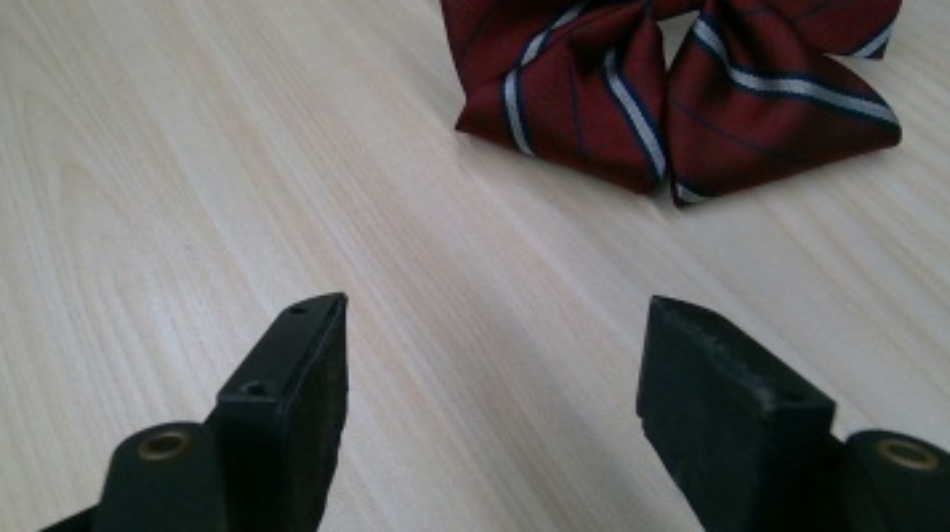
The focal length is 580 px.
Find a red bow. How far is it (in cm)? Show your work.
Location: (757, 113)
Endpoints: (464, 89), (871, 89)
Size in pixels = 871 - 464 = 407 px
Actual size ≈ 11.6 cm
Depth = focal length * actual size / size in pixels = 580 * 11.6 / 407 = 16.5 cm
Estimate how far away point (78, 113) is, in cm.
22.3
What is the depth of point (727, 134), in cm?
16.5
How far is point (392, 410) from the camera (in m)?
0.172
